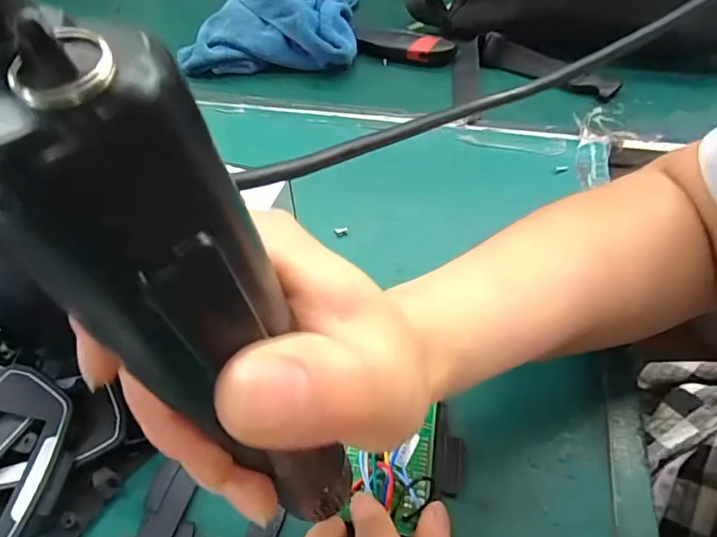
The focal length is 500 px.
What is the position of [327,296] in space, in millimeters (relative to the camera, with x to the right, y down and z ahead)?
(-9, 7, 135)

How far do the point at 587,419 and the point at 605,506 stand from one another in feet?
0.14

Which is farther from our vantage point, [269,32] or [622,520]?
[269,32]

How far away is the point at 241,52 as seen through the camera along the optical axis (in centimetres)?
52.6

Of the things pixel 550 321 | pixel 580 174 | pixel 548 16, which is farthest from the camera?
pixel 548 16

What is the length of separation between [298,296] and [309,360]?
36 millimetres

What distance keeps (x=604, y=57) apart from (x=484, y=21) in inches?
13.00

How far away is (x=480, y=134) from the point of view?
0.45m

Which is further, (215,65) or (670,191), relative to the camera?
(215,65)

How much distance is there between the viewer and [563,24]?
517mm

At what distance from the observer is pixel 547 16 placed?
51.4cm

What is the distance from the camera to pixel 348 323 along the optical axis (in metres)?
0.14

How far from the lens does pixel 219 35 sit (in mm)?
523

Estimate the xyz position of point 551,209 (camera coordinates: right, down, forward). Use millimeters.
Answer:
(102, -32, 276)

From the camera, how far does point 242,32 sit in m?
0.53

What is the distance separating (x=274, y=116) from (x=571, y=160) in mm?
272

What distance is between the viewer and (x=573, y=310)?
22.6 cm

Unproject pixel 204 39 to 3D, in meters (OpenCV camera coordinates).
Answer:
(-0.172, -0.256, 0.531)

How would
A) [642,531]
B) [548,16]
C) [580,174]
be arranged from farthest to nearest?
[548,16]
[580,174]
[642,531]

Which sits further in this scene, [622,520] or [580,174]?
[580,174]

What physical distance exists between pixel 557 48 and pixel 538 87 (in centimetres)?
33.8

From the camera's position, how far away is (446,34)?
565mm

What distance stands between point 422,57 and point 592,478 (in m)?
0.42
